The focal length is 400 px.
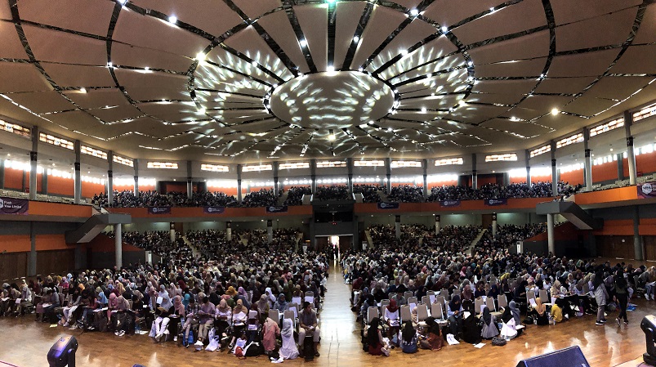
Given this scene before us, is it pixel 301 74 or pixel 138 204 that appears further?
pixel 138 204

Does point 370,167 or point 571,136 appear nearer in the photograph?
point 571,136

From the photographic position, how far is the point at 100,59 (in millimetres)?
13930

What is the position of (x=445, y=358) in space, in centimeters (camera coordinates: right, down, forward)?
(257, 382, 881)

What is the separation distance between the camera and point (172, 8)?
11031 millimetres

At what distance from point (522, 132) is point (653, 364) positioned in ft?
92.2

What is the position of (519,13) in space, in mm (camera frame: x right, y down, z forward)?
(5594, -4952, 11758)

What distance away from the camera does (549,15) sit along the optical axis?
11.9 meters

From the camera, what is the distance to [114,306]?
11711mm

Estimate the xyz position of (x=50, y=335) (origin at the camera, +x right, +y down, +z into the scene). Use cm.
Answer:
(-781, 427, 1135)

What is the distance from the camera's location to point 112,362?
890 centimetres

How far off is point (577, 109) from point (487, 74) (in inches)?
386

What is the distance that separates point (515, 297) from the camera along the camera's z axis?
40.7 feet

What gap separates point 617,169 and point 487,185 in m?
10.7

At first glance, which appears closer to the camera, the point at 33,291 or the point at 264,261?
the point at 33,291

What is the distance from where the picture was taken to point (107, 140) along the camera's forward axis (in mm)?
27750

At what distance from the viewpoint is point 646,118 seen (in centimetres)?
2288

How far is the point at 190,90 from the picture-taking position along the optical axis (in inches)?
695

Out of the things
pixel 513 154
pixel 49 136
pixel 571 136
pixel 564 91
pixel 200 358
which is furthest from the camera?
pixel 513 154

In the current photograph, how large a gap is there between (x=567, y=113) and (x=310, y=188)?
25895 millimetres

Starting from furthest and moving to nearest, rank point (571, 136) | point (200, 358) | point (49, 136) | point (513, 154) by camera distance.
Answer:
point (513, 154) > point (571, 136) > point (49, 136) > point (200, 358)

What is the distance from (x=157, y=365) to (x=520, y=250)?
2700cm

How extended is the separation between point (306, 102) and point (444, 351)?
13.7 metres
